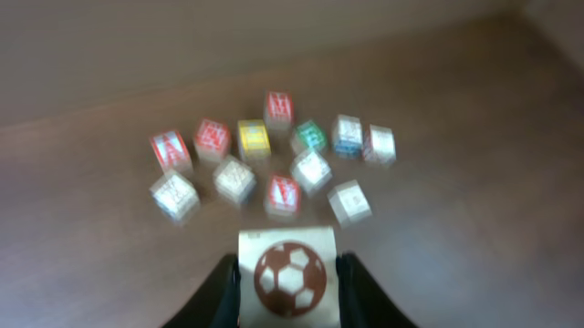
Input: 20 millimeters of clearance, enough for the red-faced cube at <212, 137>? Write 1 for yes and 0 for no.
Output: 0
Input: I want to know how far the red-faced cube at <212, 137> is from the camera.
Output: 328 millimeters.
